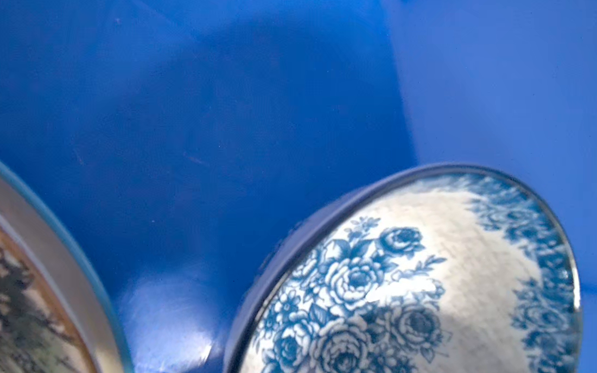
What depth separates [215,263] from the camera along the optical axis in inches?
5.16

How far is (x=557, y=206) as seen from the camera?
0.387 ft

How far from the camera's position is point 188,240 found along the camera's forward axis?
0.126 m

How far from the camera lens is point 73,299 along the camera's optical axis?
7.9cm

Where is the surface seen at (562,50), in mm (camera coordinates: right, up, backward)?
(66, 32, -105)

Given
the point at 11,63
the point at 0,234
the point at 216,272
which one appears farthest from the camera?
the point at 216,272

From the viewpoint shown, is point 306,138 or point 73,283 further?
point 306,138

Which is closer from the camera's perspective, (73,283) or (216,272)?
(73,283)

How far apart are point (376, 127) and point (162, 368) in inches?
4.73

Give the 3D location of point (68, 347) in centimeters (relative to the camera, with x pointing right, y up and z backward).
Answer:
(-5.3, -3.5, -7.6)

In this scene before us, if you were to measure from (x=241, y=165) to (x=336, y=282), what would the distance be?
0.054 meters

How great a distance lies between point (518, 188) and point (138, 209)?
112mm

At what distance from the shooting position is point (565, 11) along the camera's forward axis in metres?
0.102

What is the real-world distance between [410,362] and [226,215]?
9.3cm

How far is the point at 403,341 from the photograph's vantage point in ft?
0.489

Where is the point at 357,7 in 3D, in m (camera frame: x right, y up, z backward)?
(0.021, 0.061, -0.146)

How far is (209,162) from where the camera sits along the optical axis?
0.128 meters

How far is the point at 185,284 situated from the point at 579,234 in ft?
0.407

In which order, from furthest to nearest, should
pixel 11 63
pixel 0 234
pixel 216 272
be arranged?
pixel 216 272
pixel 11 63
pixel 0 234

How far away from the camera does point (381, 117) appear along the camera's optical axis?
6.10 inches

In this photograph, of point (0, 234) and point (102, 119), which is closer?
point (0, 234)

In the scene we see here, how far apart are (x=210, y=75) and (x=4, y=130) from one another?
6.4 centimetres

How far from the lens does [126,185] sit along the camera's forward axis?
0.117 m
